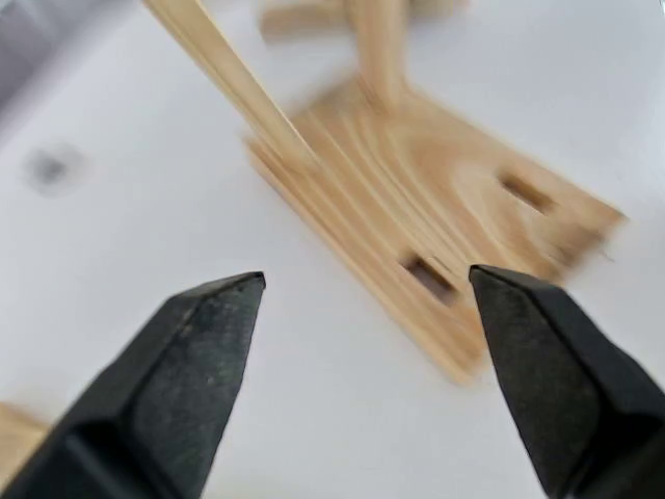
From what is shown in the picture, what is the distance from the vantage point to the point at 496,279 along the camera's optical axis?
0.279 ft

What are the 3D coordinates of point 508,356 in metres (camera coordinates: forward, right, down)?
(0.077, 0.039, 0.022)

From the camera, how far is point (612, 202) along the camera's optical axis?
0.651ft

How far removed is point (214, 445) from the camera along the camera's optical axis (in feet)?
0.230

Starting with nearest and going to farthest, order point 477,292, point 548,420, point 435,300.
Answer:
point 548,420, point 477,292, point 435,300

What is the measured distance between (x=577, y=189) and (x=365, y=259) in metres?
0.145

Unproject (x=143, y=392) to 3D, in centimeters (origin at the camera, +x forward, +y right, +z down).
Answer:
(5.3, -3.4, 2.1)

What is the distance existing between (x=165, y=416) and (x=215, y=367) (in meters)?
0.016

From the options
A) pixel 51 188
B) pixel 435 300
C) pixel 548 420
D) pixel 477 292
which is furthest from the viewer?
pixel 51 188

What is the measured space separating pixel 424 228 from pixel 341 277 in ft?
0.209

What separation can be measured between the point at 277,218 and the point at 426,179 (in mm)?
111

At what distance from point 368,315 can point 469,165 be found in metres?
0.129

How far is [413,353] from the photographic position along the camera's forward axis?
17.8 centimetres

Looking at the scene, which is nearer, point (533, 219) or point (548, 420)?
point (548, 420)

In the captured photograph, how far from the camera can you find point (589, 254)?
186 millimetres

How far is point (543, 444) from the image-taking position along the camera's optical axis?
0.064m

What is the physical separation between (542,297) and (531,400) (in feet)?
0.074

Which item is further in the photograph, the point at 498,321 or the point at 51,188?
the point at 51,188

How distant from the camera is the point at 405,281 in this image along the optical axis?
7.60 inches

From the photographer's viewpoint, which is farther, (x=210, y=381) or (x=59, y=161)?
(x=59, y=161)

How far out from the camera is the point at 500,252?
19.3 cm

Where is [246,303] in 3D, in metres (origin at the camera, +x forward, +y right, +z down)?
(0.090, -0.029, 0.011)

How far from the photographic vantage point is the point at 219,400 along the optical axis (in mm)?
73
